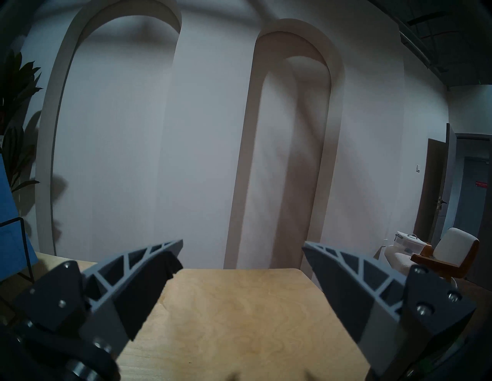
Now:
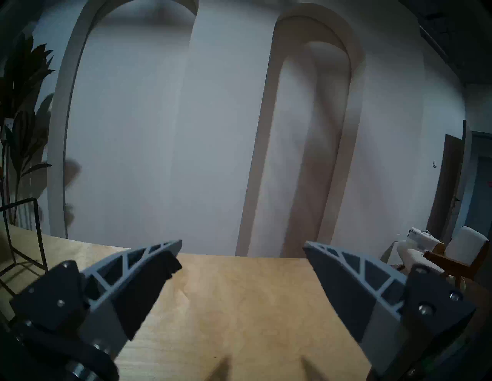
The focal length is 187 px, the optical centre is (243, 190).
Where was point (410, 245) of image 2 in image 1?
[397, 249]
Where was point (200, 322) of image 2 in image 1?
[177, 331]
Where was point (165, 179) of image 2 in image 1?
[152, 193]
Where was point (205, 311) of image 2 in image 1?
[182, 322]
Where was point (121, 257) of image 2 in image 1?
on the gripper
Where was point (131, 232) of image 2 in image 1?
[118, 247]
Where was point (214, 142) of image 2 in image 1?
[199, 156]
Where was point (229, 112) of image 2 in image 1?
[213, 127]
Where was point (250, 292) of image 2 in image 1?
[226, 303]
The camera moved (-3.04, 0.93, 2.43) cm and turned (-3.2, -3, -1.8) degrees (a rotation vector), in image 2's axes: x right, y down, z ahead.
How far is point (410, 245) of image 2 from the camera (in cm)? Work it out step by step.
Same point in image 1: (397, 249)
Lens distortion: too large to triangulate
Depth ~ 159.8 cm
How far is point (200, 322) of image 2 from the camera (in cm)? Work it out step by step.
Same point in image 1: (177, 331)
Lens distortion: too large to triangulate
Depth ~ 23.5 cm
